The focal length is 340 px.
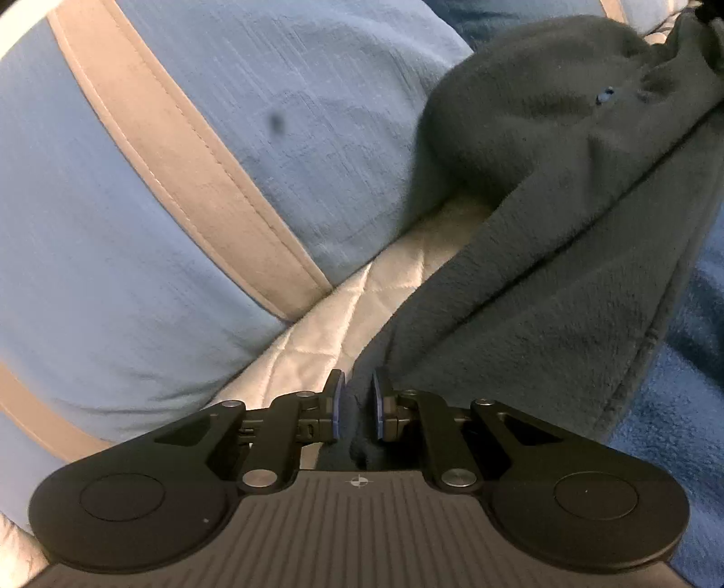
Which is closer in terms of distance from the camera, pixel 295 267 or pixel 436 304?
pixel 436 304

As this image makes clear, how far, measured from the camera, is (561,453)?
63 mm

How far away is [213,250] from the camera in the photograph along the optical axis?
177mm

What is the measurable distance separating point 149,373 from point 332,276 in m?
0.14

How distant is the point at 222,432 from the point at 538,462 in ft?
0.26

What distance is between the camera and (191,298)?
0.18 metres

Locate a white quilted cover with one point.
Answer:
[344,312]

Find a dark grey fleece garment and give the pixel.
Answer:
(557, 253)

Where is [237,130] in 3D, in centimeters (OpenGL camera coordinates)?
(-6.6, 9.3, -15.6)

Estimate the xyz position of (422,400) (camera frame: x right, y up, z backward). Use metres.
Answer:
(0.019, -0.030, -0.098)

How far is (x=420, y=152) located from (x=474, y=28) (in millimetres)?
129

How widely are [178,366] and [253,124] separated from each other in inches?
6.28

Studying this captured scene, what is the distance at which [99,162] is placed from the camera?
0.442 feet

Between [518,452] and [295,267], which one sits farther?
[295,267]

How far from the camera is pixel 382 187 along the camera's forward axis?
7.78 inches

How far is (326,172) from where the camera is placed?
181mm

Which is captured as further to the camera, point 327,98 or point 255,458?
point 327,98

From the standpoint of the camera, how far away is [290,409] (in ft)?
0.31

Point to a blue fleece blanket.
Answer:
(679, 407)

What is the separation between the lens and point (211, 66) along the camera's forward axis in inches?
5.49
